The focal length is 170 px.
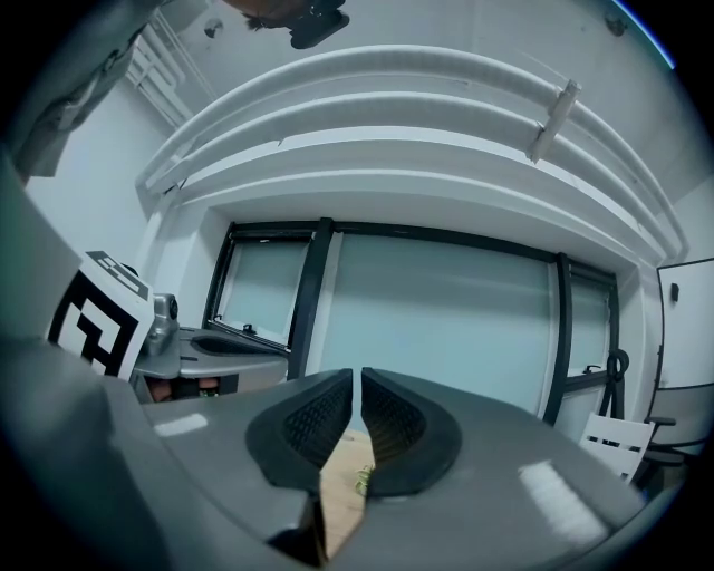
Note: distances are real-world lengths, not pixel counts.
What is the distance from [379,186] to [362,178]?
4.18 inches

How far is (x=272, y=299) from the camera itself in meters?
1.080

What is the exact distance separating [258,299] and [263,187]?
74.4cm

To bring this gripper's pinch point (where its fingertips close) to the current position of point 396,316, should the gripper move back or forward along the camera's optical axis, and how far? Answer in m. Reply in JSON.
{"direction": "forward", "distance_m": 0.812}

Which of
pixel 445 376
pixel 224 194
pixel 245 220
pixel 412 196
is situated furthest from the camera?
pixel 245 220

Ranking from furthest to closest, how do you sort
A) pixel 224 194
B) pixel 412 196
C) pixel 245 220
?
pixel 245 220, pixel 224 194, pixel 412 196

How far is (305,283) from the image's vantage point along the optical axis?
0.951 meters

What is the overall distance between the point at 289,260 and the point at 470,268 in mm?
1152

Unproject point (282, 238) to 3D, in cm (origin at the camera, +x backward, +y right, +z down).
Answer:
(-108.5, -51.3, -33.1)

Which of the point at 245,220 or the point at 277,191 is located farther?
the point at 245,220

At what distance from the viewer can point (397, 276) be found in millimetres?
963

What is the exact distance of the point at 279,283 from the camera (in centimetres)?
109.1

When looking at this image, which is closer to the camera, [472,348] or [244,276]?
[472,348]

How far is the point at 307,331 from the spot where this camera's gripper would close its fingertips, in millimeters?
872

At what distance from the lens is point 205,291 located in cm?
105.2

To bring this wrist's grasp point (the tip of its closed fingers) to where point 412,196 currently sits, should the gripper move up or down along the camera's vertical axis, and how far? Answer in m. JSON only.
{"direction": "up", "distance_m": 0.461}

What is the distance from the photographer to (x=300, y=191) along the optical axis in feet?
2.604

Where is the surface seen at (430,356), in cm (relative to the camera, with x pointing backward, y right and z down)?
(-83.4, 39.2, 38.0)

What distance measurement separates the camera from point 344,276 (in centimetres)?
102.5

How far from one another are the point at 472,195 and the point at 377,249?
58.8cm

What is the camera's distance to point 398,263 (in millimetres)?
975

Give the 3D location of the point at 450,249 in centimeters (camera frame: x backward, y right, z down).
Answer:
(-93.1, 55.7, -22.2)

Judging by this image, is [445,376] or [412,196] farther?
[445,376]

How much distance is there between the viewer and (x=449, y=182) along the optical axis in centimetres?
66.4

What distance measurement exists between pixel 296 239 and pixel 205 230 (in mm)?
735

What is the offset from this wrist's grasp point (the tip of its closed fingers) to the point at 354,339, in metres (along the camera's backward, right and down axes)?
(-0.831, -0.012, 0.252)

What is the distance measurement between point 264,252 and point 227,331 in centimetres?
65.4
